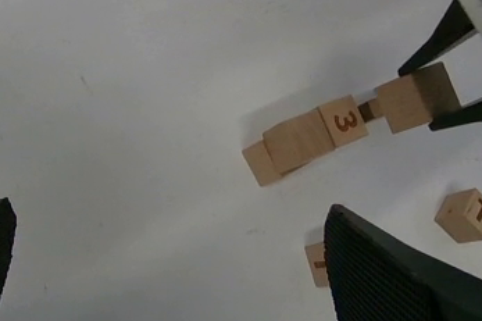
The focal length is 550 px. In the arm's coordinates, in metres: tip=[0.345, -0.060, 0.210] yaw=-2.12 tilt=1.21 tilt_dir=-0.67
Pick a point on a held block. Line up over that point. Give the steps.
Held block: at (418, 102)
Where the gripper would land: (70, 272)
Error right in the image ≈ 0.168 m
Error up in the image ≈ 0.090 m
Image right, in the arm's axes = (cos(yaw), sin(yaw)) = (cos(-2.12), sin(-2.12)) = (-0.522, -0.853)
Image up, in the arm's axes = (-sin(yaw), cos(yaw)) = (0.853, -0.522)
Move = error right · image right + error up · image up = 0.168 · (-0.522, -0.853) + 0.090 · (0.853, -0.522) = (-0.011, -0.190) m
New position = tip + move = (0.345, -0.060) + (-0.011, -0.190) = (0.334, -0.250) m
Distance to move = √((-0.011)² + (-0.190)²) = 0.190 m
Lined up before the move (within 0.02 m)? 0.190 ≥ 0.02, so no
